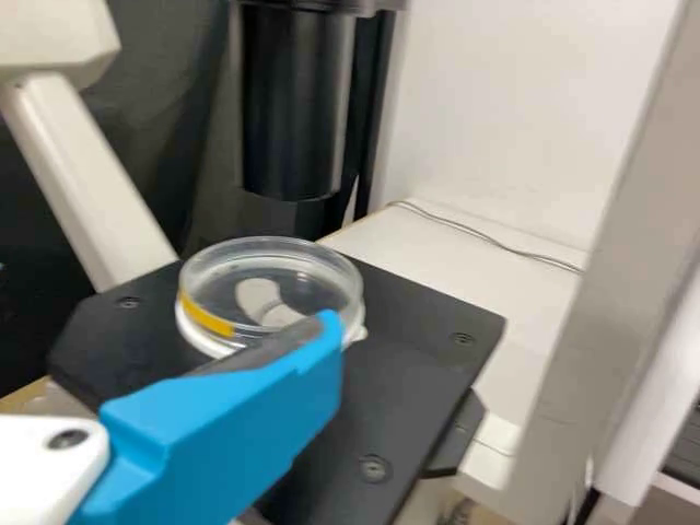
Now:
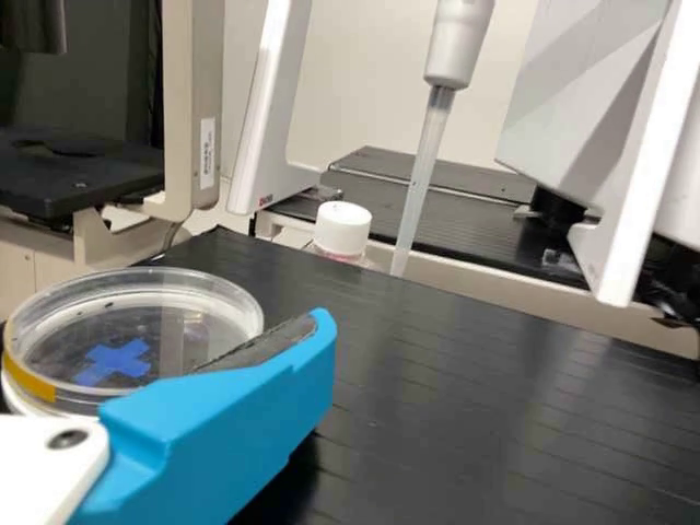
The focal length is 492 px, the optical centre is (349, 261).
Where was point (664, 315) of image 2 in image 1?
out of view
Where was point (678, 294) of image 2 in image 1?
out of view
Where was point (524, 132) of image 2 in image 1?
out of view
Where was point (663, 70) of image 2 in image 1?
out of view
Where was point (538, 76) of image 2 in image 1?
out of view
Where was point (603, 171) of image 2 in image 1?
out of view
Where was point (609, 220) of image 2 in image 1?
out of view
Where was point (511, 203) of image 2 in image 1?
out of view
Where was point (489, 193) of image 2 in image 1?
out of view
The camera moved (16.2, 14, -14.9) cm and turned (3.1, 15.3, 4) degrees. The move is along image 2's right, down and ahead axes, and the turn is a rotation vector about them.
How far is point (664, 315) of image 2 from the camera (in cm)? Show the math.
Same point in image 1: out of view, so can't triangulate
Depth by eye ≈ 36.9 cm
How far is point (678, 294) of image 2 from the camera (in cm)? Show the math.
Same point in image 1: out of view, so can't triangulate
Depth by eye ≈ 37.0 cm
